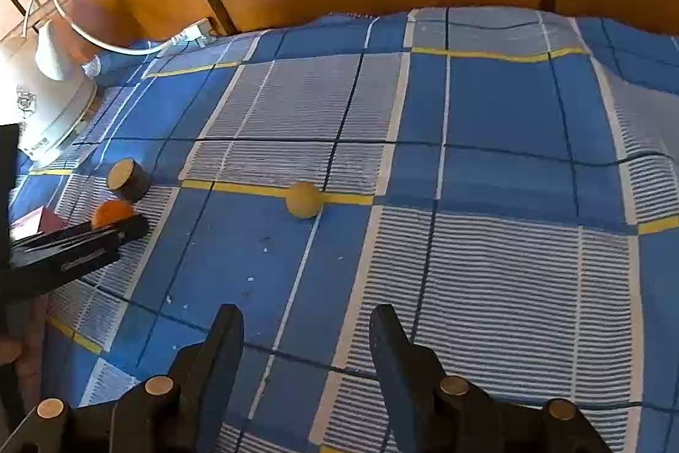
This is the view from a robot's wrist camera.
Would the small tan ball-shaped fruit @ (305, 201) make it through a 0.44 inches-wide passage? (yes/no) no
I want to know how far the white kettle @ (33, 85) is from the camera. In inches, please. 14.2 inches
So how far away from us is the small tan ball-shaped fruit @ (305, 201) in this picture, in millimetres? 242 millimetres
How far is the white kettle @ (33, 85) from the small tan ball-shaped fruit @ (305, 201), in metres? 0.392 metres
